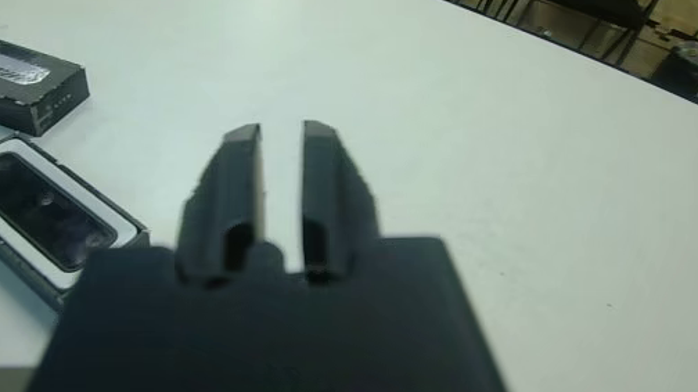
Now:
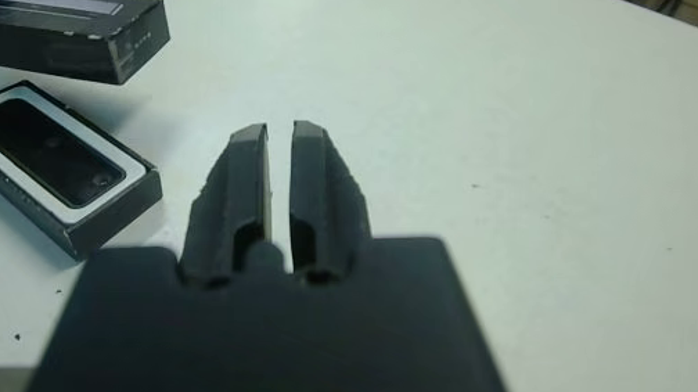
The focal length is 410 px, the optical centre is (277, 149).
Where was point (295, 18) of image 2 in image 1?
[277, 66]
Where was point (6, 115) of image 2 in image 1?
out of view
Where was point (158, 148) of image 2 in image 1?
[146, 202]
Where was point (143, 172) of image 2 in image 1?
[134, 233]
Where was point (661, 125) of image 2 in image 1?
[606, 182]
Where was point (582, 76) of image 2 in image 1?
[538, 132]
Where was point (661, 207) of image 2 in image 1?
[603, 264]
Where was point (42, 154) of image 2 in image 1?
[35, 214]
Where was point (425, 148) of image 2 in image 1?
[396, 204]
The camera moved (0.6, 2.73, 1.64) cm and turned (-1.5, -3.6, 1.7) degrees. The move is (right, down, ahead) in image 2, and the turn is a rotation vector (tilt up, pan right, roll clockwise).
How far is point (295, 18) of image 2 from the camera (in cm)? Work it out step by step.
In image 1: (277, 66)
Lens distortion: small
With the camera's turn undone = (277, 66) rotated by (1.5, 3.6, -1.7) degrees = (300, 54)
Parallax in y = 54 - 18 = 36 px
Pixels from centre = 54 - 149 = -95 px
Depth = (focal length * move down - pixels from centre * move ahead) / parallax = (410 * 2.73 - (-95) * 1.64) / 36 = (1119.3 - (-155.8)) / 36 = 1275.1 / 36 = 35.4 cm
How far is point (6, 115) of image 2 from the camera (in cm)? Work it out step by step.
In image 1: out of view, so can't triangulate
Estimated depth: about 20.7 cm
